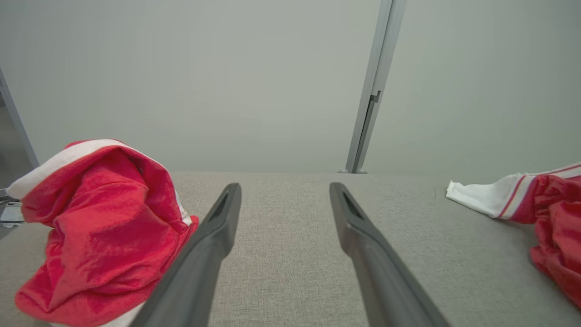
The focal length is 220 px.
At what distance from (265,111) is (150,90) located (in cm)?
30.7

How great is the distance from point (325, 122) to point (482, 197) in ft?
1.425

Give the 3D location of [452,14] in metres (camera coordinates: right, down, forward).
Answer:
(0.441, -0.434, 0.581)

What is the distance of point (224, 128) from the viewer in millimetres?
656

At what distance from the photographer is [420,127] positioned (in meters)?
0.733

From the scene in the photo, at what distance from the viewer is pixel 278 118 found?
66.1 cm

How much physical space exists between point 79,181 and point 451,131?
935 millimetres

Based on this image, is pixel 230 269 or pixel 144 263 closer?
pixel 144 263

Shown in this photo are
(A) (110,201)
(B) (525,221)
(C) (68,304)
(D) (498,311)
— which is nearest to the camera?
(C) (68,304)

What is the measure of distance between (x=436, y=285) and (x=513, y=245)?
0.161 meters

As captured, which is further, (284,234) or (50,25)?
(50,25)

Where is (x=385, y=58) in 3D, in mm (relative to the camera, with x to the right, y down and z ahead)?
(268, -326, 623)

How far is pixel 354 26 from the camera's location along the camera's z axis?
571mm

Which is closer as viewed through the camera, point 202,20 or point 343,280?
point 343,280

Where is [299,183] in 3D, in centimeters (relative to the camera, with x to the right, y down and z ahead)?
(1.6, 1.7, 40.1)

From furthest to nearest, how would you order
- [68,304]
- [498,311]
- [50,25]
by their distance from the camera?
[50,25], [498,311], [68,304]

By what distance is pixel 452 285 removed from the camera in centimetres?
22.3

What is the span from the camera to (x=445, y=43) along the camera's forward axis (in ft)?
2.019

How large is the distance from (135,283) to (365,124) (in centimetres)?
69.8

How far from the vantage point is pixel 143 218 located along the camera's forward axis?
183 mm

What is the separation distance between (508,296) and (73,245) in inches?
15.22

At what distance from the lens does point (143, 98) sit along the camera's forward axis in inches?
23.17

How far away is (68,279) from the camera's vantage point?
0.143 m
